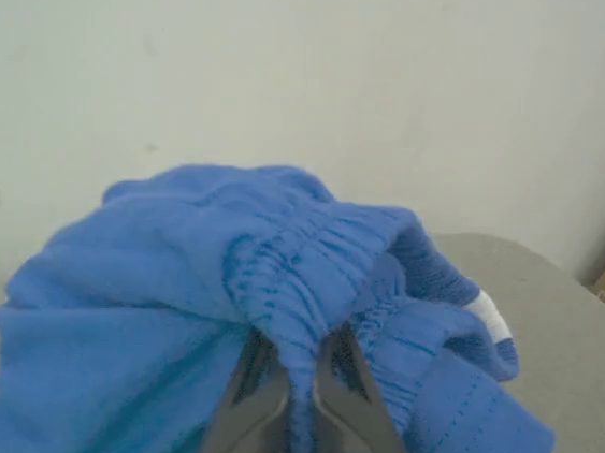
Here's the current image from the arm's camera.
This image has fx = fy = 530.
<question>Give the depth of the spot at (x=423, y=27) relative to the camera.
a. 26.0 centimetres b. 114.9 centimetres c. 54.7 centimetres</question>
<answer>c</answer>
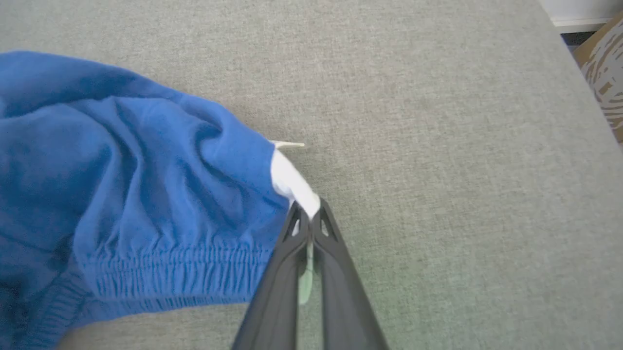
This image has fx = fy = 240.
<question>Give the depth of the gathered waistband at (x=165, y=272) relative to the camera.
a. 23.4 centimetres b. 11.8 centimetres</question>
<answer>b</answer>
